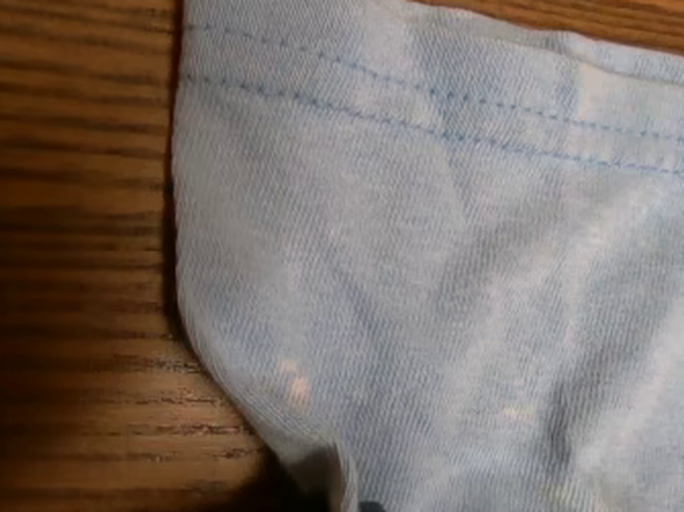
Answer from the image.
Question: Depth estimate for the surface at (676, 478), please. Tell me briefly.
Answer: Its depth is about 4.7in.

Question: Let me know whether the surface at (507, 376) is farther from the camera than 8in.
Answer: No

Question: What's the z-distance of the surface at (444, 119) from the camera? Tell me briefly.
Answer: Approximately 4.2in.

Question: depth of the surface at (456, 96)
Tell me briefly.
Answer: The camera is 4.2in from the surface at (456, 96).

Question: Camera-to-surface at (660, 468) range? Tell me briefly.
Answer: 4.7in.

Question: Identify whichever of the surface at (591, 135) and the surface at (103, 72) lies farther from the camera. Tell me briefly.
Answer: The farther one is the surface at (591, 135).

